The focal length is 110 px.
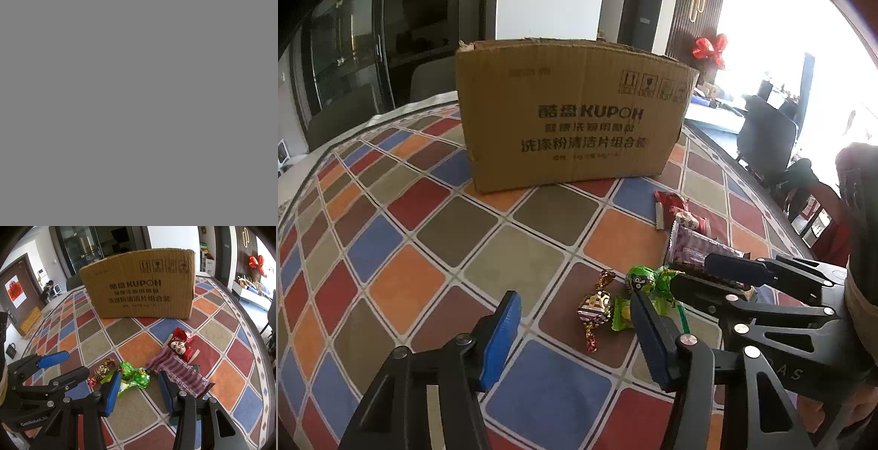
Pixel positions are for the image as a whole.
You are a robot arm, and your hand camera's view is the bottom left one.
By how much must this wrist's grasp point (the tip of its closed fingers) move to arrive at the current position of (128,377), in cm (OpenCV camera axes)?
(-1.7, 1.2, 2.2)

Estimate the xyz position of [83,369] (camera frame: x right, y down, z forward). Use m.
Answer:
(-0.067, 0.030, 0.114)

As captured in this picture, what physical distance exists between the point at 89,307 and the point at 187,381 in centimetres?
38.4

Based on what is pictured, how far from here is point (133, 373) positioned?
6.01 inches

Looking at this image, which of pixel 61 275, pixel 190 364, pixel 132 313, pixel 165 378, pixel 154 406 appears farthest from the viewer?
pixel 61 275

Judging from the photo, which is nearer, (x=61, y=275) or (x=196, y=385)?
(x=196, y=385)

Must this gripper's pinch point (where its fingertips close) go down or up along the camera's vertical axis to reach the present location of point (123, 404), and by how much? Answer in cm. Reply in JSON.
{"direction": "down", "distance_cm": 5.1}

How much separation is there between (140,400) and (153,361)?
62 millimetres

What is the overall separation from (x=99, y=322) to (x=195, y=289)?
1.119 feet

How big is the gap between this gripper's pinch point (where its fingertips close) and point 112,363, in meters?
0.062

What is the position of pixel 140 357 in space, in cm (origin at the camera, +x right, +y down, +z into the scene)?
(0.2, 2.2, 18.3)

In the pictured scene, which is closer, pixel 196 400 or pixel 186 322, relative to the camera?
pixel 196 400

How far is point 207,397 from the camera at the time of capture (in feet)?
0.387

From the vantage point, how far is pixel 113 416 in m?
0.128

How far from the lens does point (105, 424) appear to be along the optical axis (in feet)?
0.393

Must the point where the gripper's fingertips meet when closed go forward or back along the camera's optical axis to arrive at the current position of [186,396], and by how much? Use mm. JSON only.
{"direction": "back", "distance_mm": 59}

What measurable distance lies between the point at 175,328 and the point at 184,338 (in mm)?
35

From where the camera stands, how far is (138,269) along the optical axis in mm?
147

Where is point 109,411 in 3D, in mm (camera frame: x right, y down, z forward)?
(-22, 49, 64)

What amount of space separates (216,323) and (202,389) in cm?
16.9

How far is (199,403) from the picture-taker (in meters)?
0.065

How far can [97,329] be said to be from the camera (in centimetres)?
25.5

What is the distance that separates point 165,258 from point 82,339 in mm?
250

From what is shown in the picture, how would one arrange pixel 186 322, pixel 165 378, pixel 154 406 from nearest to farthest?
pixel 165 378, pixel 154 406, pixel 186 322

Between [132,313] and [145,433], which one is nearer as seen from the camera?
[145,433]

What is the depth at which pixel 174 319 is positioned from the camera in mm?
226

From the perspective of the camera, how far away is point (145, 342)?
7.94 inches
